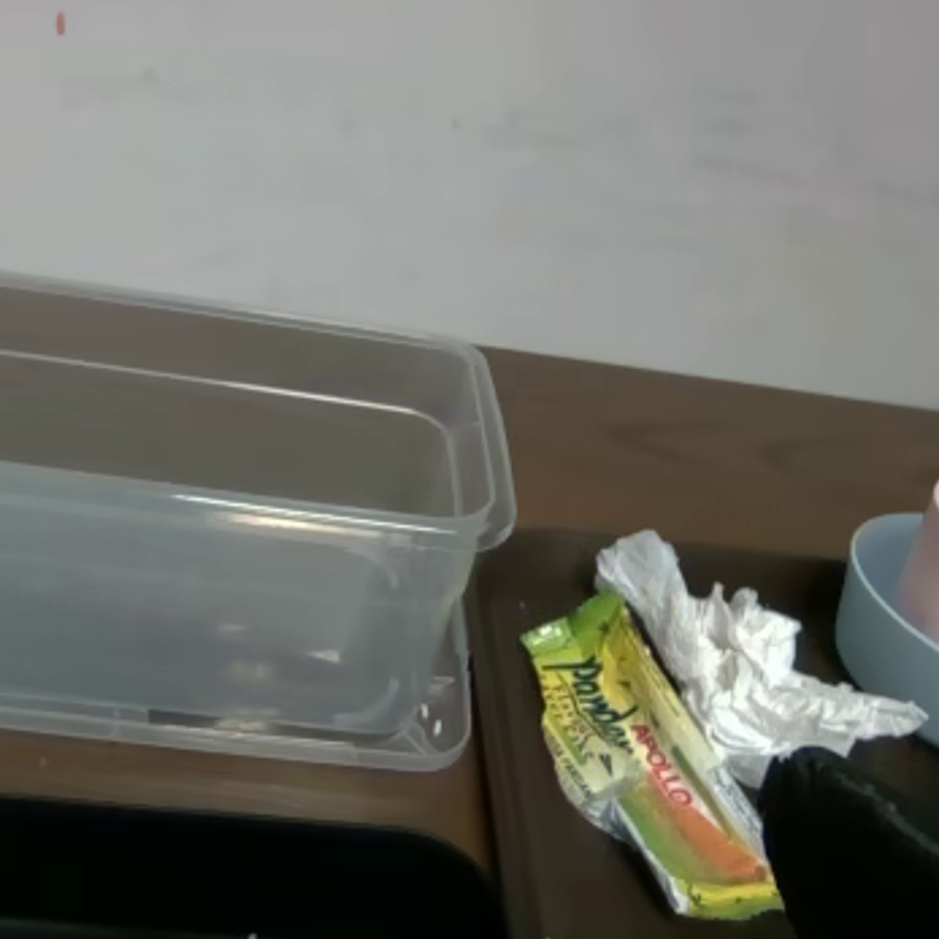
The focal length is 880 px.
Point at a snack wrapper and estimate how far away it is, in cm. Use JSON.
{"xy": [648, 783], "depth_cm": 29.6}
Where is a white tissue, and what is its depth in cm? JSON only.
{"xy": [767, 713], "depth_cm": 31.6}
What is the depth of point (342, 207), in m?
0.569
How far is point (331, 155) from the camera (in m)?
0.552
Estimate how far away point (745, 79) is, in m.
0.519
